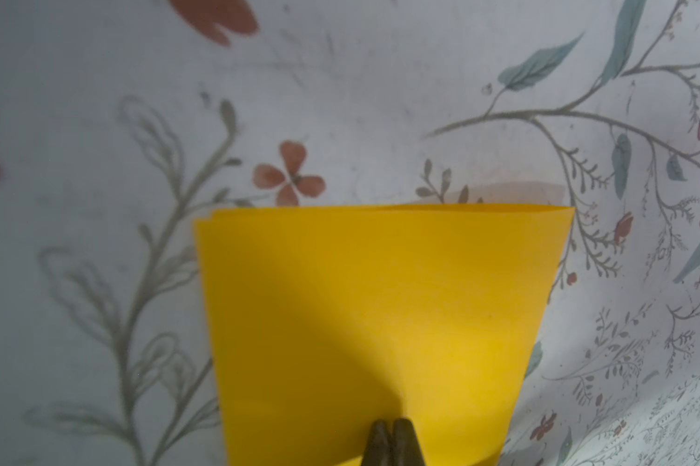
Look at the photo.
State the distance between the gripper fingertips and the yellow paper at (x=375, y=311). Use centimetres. about 4.2 cm
